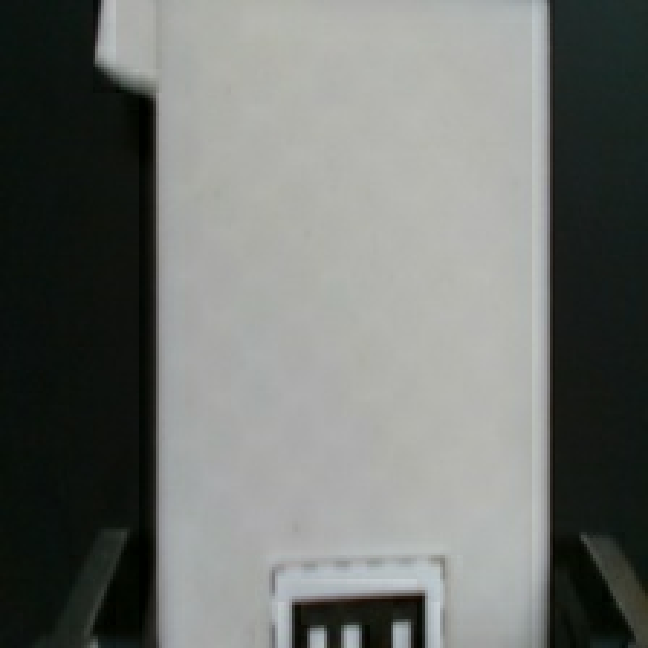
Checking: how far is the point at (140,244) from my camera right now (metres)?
0.233

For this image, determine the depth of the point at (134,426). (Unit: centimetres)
23.7

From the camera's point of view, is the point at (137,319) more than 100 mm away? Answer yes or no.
Yes

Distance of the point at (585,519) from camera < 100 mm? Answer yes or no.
No

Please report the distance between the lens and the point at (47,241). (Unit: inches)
9.1

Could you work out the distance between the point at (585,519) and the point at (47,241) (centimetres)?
28.9

